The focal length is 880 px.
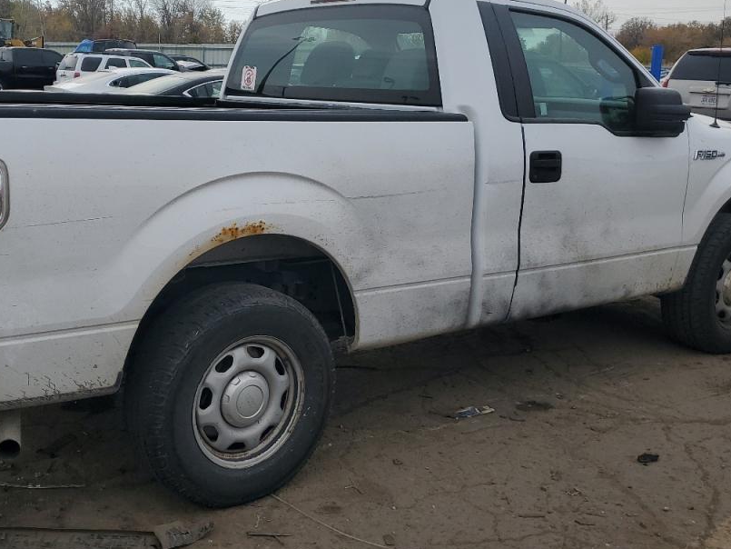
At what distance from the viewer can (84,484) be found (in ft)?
11.0

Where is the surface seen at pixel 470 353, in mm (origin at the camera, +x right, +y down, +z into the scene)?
(604, 453, 5188)

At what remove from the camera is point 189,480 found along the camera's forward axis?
3023 mm

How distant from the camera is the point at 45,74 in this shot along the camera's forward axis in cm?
3120

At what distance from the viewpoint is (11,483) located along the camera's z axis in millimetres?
3332

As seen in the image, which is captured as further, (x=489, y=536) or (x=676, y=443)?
(x=676, y=443)

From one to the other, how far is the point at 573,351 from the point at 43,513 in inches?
129

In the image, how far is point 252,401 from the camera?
316 centimetres

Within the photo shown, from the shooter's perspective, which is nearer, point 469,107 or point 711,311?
point 469,107

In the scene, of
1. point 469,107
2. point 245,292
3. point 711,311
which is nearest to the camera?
point 245,292

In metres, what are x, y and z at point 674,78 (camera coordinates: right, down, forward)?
(4.82, -3.08, 14.17)

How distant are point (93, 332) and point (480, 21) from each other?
2.23 meters

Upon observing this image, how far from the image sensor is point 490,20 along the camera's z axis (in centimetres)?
394

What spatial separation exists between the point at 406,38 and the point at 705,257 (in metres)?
2.19

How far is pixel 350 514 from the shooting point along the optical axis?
3281 millimetres

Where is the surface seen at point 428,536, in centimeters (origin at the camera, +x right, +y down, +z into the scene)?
(22, 92, 317)

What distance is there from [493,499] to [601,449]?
2.49ft

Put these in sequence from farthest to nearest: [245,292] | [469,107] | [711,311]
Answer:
[711,311], [469,107], [245,292]

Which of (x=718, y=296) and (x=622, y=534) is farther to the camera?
(x=718, y=296)

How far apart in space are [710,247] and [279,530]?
3077mm

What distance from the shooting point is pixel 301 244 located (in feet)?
11.0

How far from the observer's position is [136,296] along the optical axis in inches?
110

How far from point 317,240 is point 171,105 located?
63.5 inches
